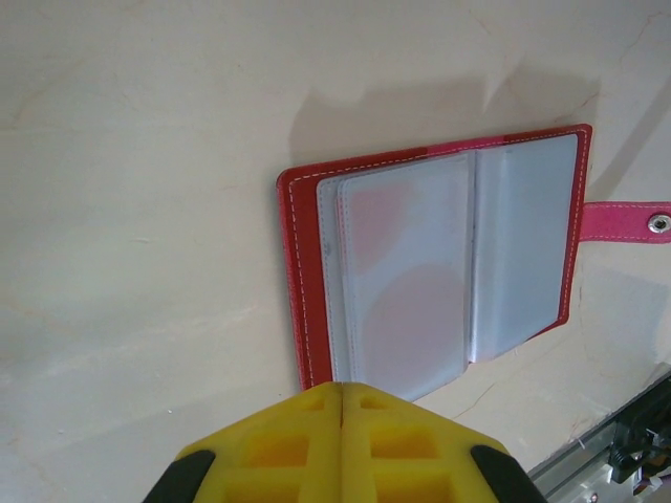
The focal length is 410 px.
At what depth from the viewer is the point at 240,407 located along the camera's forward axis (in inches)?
5.33

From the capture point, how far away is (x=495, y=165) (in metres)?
0.160

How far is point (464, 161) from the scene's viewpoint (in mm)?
152

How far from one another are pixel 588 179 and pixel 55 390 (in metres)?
0.239

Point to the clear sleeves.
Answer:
(419,272)

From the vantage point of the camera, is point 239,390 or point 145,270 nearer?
point 145,270

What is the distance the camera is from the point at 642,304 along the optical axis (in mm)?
288

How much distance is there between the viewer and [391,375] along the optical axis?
0.518 feet

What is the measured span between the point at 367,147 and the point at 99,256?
0.085 meters

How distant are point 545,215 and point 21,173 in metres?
0.188

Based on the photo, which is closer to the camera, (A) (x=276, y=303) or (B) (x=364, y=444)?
(B) (x=364, y=444)

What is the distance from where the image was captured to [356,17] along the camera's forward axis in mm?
122

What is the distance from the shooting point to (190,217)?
0.112 meters

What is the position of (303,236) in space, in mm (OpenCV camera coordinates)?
(-10, -4, 125)

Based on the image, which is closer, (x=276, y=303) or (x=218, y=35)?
(x=218, y=35)

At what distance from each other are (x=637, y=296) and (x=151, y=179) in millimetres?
313

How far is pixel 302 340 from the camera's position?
134 mm

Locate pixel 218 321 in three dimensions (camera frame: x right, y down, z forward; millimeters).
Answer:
(-35, 21, 124)
